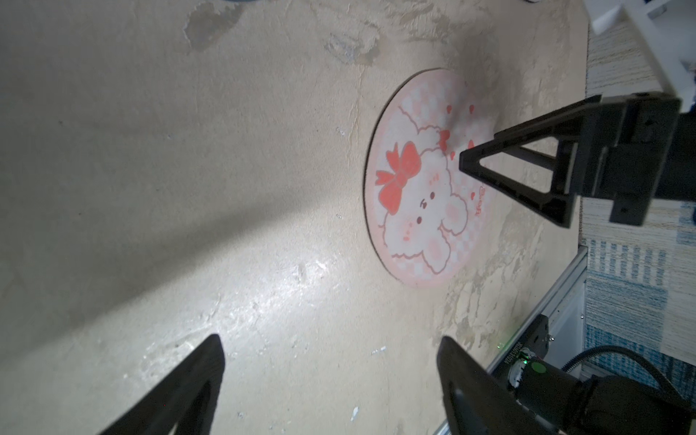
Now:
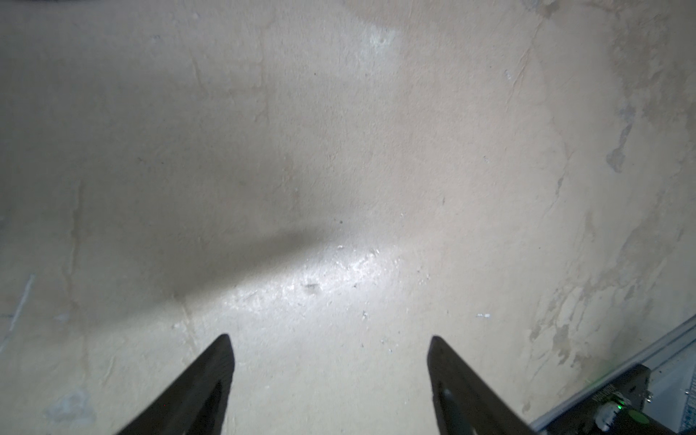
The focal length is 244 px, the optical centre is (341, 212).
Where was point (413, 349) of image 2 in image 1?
[311, 414]
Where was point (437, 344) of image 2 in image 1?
on the gripper
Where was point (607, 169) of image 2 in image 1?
[469, 176]
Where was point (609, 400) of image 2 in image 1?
[517, 359]
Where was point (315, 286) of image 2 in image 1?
hidden
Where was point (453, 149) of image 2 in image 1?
[298, 222]
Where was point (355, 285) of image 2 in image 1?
hidden
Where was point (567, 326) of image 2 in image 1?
[466, 318]
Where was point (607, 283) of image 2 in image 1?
[494, 267]
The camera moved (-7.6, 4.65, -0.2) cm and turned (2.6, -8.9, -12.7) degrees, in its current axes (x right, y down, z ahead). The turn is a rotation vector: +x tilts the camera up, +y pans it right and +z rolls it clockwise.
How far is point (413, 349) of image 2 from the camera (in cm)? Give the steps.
Same point in image 1: (311, 414)
Lens distortion: small, but non-square pixels can throw off triangulation
Depth ≈ 17.2 cm
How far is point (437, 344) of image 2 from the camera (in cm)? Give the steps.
Same point in image 1: it moves with the camera, so can't triangulate
Depth ≈ 8.9 cm
